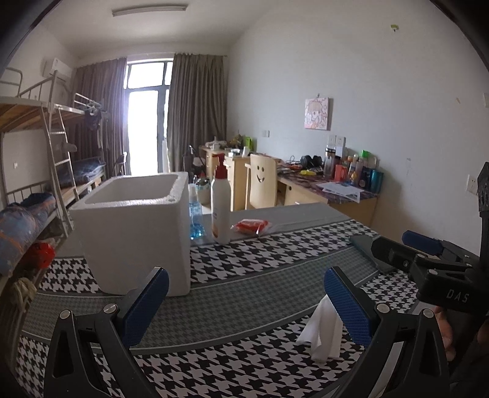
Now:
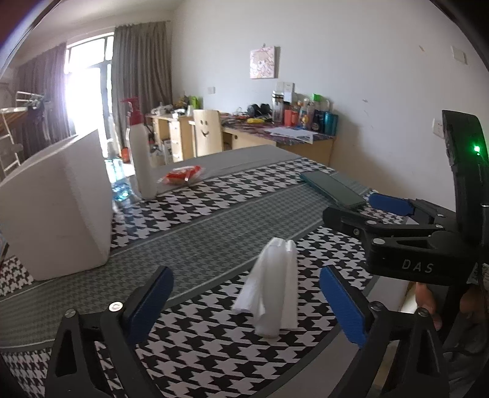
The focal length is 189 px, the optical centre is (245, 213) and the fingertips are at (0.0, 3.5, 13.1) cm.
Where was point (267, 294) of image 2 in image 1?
[323, 331]
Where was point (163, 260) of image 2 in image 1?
[242, 300]
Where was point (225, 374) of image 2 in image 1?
[286, 385]
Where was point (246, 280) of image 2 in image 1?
[307, 322]
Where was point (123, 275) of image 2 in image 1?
[205, 307]
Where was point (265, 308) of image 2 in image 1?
[321, 341]
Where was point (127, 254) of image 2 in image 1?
[208, 290]
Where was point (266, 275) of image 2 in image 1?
[322, 319]
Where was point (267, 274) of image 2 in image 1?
[323, 319]
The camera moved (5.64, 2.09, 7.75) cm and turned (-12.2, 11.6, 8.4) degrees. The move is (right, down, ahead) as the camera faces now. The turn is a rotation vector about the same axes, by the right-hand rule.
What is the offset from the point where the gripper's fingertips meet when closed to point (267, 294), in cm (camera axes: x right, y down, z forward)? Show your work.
Match in image 1: (323, 331)
Lens distortion: too large to triangulate
Depth by eye ~ 17.2 cm
Right of the camera ~ 2.2 cm
Down from the camera ~ 7.9 cm
Offset = (right, down, depth) - fingertips = (2.2, 7.9, 17.2) - (0.0, 3.5, 13.1) = (2.2, 4.4, 4.1) cm
Between the fingers? no
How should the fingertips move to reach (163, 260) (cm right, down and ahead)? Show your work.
Match in image 1: (242, 300)
Lens distortion: too large to triangulate
Depth by eye ~ 21.9 cm
Right of the camera ~ -10.6 cm
Down from the camera ~ 6.0 cm
Offset = (right, down, depth) - fingertips = (-10.6, 6.0, 21.9) - (0.0, 3.5, 13.1) = (-10.6, 2.5, 8.8) cm
Between the fingers? no
